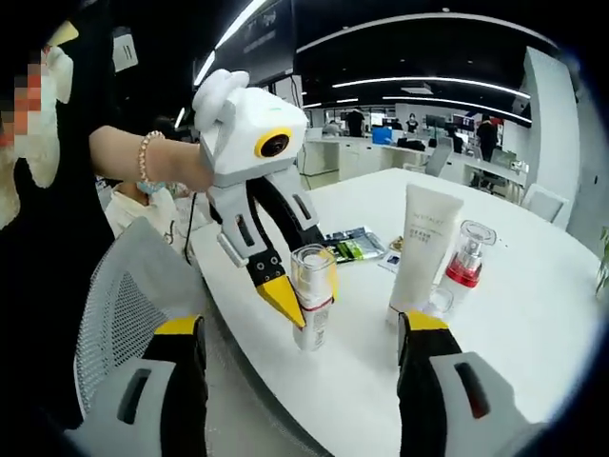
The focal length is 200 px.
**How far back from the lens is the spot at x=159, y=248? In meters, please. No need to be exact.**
0.28

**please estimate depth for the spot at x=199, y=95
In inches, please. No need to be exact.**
4

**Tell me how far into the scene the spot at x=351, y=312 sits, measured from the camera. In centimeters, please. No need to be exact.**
27

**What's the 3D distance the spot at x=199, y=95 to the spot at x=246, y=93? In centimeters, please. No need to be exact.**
3

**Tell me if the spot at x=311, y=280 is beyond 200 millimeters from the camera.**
No

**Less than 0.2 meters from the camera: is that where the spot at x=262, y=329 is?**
No

